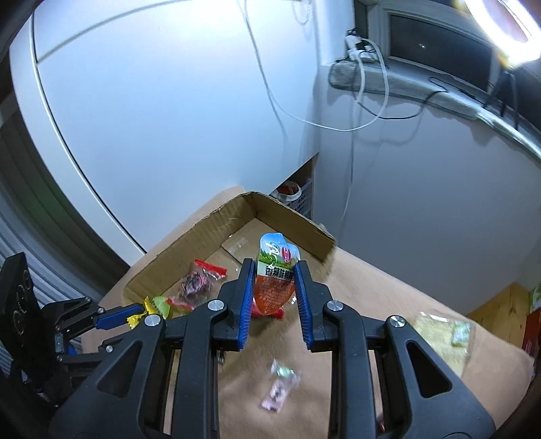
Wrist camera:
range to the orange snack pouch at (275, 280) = 0.110 m
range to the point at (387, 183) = 0.587 m
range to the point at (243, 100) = 0.375 m
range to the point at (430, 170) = 0.453 m
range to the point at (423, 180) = 0.486 m
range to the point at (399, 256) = 0.714 m
